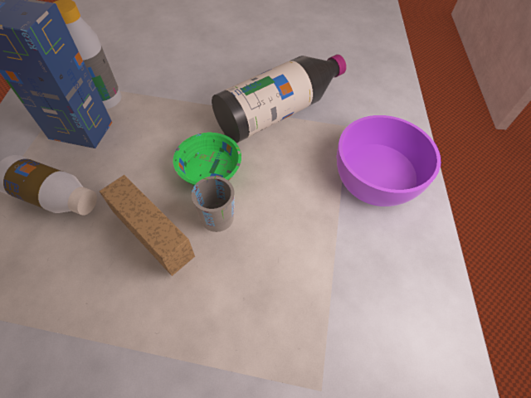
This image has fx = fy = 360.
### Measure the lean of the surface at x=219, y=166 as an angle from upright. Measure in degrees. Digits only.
90

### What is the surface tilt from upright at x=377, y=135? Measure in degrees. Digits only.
16

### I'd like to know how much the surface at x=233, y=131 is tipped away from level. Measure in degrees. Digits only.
90

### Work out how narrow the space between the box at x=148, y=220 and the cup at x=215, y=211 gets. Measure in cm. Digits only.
2.9

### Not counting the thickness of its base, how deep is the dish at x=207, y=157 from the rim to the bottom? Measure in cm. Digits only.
2.0

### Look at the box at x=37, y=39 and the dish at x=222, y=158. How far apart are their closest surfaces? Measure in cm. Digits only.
11.6

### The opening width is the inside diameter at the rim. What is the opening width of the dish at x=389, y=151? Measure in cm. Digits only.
11.2

